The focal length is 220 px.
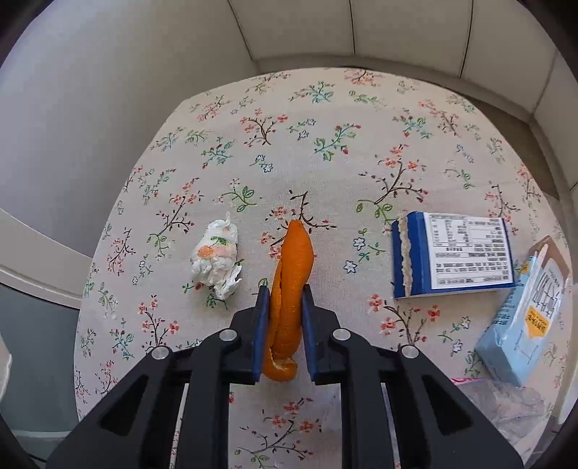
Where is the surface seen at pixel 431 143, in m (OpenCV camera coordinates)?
(0.139, -0.090, 0.163)

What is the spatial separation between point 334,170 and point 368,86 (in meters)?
0.139

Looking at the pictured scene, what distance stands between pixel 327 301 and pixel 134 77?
0.543 meters

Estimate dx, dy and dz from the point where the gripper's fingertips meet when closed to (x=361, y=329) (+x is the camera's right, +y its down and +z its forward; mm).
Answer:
(50, 24, 4)

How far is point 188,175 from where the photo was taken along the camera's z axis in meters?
0.213

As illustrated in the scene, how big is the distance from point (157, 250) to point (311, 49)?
0.825 meters

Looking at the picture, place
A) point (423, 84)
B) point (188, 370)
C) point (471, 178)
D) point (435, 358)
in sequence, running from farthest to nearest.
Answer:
point (423, 84), point (471, 178), point (435, 358), point (188, 370)

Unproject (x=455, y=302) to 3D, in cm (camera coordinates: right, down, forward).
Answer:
(12.3, 4.6, 12.1)

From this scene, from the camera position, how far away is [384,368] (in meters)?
0.062

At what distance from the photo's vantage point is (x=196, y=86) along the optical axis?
18.90 inches

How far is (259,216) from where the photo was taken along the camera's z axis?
176 millimetres

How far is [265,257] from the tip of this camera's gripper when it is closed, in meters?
0.045

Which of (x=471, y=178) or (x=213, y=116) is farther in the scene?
(x=213, y=116)

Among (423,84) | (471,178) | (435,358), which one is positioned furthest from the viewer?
(423,84)

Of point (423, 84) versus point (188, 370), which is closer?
point (188, 370)

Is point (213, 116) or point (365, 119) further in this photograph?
point (213, 116)

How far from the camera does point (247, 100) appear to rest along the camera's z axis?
233mm

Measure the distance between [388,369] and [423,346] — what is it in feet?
0.281

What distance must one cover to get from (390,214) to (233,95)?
248mm

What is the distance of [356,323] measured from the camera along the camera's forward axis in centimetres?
13.5

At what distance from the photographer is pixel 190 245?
0.184 metres

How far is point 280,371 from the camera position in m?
0.100

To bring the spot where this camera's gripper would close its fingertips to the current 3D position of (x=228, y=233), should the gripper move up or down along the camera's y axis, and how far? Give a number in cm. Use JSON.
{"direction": "up", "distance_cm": 4.1}

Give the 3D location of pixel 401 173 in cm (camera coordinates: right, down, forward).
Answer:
(9.6, -5.4, 15.9)

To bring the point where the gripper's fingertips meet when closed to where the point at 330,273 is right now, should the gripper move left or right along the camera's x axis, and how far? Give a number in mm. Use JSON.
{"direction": "right", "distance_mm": 30}

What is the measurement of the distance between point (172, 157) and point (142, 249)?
11.7cm

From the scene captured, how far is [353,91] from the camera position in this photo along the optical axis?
20.1 cm
